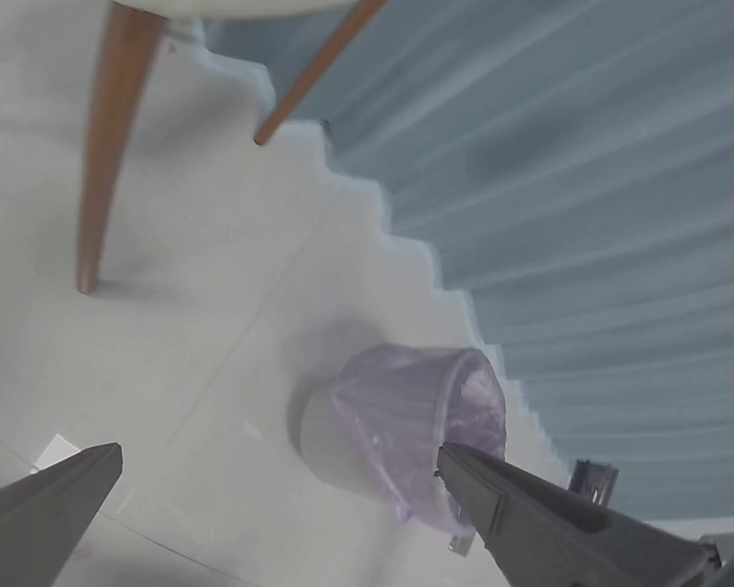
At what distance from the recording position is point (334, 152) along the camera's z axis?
2.262 ft

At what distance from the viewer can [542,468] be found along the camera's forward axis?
1263 millimetres

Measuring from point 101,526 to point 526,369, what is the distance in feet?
3.511

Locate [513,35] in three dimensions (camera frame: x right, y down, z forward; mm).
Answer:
(232, -360, 414)

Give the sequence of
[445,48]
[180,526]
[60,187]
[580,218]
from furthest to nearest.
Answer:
[580,218] > [445,48] > [180,526] > [60,187]

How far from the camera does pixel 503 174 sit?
59.6cm

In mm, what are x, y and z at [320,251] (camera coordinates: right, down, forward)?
(-87, -80, 651)

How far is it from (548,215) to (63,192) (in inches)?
34.75

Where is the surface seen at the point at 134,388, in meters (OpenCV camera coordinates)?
(-0.302, 0.133, 0.372)

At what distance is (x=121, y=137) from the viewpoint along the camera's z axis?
148mm

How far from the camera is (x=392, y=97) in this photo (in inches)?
22.85

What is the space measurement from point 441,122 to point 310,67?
10.07 inches

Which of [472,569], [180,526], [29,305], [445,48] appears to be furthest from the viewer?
[472,569]

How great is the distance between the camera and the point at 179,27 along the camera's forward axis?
0.520 metres

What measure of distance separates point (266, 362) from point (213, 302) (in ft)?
0.428

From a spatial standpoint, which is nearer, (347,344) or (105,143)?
(105,143)

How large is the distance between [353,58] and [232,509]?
2.536ft

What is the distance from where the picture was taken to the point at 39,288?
301mm

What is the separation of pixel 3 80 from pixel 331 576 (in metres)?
1.045

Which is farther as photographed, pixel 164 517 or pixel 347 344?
pixel 347 344

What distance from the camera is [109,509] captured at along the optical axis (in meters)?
0.314

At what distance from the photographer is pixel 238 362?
490mm

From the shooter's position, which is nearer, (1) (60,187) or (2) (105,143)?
(2) (105,143)
